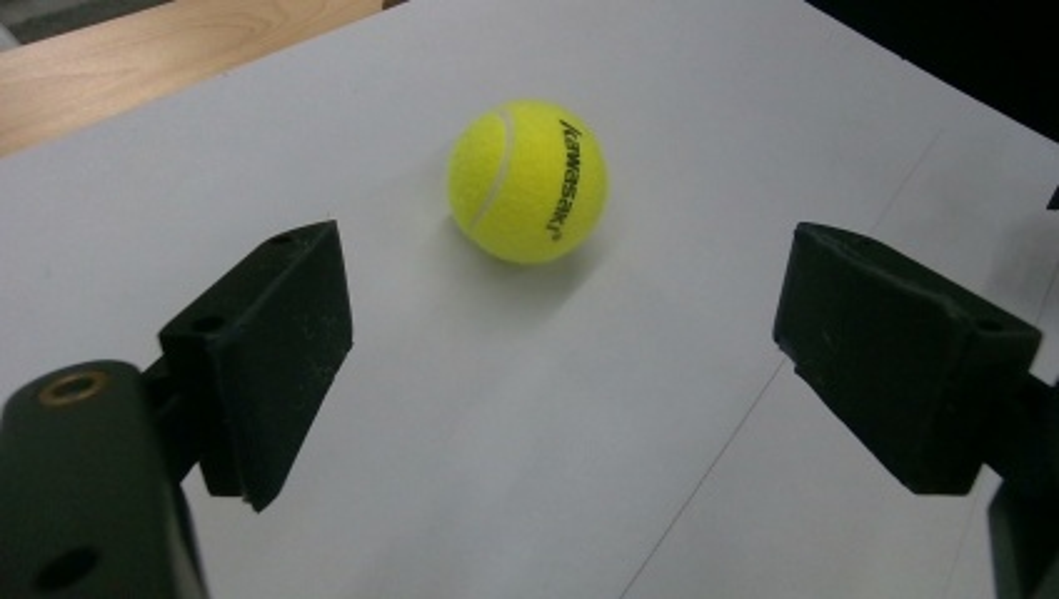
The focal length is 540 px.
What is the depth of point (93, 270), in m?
0.211
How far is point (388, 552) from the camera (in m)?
0.176
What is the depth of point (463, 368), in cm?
21.4
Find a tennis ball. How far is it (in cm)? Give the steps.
Pixel: (528, 168)
Edge pixels: (527, 101), (527, 263)
Size in pixels = 263 - 101 = 162 px
Physical size ≈ 6.2 cm
Depth = focal length × physical size / size in pixels = 540 × 6.2 / 162 = 20.7 cm
